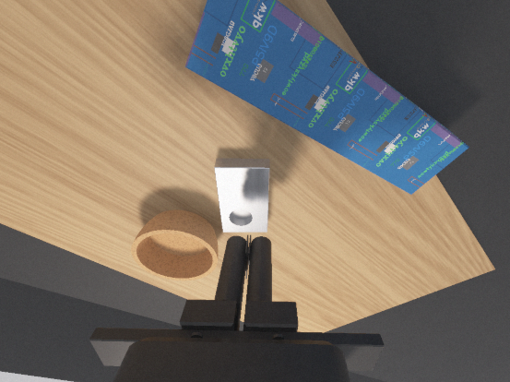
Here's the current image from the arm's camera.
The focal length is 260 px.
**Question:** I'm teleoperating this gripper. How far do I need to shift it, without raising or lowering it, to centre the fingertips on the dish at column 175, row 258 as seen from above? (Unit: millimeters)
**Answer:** 69

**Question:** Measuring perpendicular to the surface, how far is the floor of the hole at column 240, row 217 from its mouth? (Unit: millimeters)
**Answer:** 8

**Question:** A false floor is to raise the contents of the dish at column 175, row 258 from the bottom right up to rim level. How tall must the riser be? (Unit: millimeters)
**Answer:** 22

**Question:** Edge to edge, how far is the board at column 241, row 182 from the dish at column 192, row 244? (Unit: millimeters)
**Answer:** 8

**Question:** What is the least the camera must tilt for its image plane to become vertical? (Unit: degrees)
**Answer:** 51

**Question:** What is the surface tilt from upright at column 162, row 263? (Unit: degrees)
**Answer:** 8

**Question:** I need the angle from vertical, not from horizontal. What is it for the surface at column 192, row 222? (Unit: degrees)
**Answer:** 11

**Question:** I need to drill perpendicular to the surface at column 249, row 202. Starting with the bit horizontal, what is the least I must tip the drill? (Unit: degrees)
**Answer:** 90

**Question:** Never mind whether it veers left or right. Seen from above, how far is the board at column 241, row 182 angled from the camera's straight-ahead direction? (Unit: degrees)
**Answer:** 1

